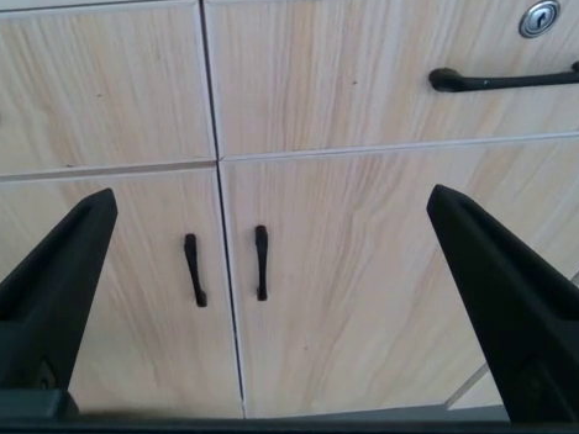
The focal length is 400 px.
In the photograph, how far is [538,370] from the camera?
0.274 ft

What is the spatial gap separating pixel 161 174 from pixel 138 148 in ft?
0.117

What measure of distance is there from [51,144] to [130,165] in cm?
6.5

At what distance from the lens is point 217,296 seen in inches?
21.62

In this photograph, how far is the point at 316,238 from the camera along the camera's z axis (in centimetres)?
47.6

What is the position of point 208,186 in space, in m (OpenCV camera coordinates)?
(-0.079, -0.028, 0.383)

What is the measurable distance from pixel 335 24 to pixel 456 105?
14.0cm

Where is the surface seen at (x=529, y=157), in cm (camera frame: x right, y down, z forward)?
(23.2, -5.8, 42.5)

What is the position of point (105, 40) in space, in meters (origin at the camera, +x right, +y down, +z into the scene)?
(-0.122, -0.117, 0.255)

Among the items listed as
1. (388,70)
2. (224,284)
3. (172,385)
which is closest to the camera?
(388,70)

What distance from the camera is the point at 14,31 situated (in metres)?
0.240

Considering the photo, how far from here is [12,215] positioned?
375mm

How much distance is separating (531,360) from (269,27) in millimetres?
251

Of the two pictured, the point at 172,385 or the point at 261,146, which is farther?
the point at 172,385

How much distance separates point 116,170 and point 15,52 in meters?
0.122

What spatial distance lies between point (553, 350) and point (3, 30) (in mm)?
314

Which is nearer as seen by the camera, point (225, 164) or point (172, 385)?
point (225, 164)

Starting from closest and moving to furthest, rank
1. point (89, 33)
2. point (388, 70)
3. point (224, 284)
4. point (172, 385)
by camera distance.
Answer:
point (89, 33)
point (388, 70)
point (224, 284)
point (172, 385)

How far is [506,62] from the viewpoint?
0.333m

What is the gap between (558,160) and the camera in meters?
0.432

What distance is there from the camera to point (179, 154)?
13.54 inches

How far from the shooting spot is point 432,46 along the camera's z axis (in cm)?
31.1

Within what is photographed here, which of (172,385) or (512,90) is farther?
(172,385)
